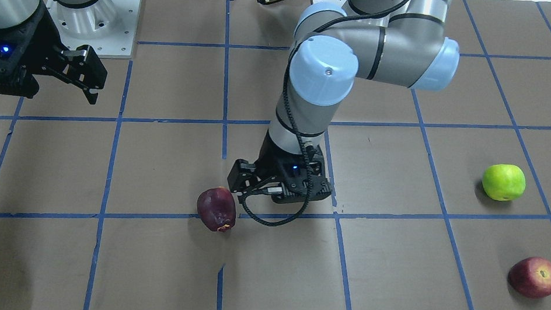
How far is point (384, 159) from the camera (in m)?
0.942
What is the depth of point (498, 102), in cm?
104.0
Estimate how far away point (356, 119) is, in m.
0.990
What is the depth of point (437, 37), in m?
0.549
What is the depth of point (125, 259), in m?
0.800
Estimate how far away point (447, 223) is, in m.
0.867
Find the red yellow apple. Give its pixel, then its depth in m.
(535, 277), 0.758 m
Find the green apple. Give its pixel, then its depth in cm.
(503, 183), 84.6 cm
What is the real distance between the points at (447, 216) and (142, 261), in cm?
64.4
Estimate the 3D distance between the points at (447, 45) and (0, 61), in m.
0.539
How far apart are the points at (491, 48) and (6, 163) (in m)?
1.277
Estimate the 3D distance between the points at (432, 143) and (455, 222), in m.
0.197
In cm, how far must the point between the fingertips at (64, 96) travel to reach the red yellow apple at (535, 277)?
87.7
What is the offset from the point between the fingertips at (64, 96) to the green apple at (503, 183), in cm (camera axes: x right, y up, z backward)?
79.6, -14.5, -24.7
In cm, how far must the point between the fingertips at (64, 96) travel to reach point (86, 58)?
12.0
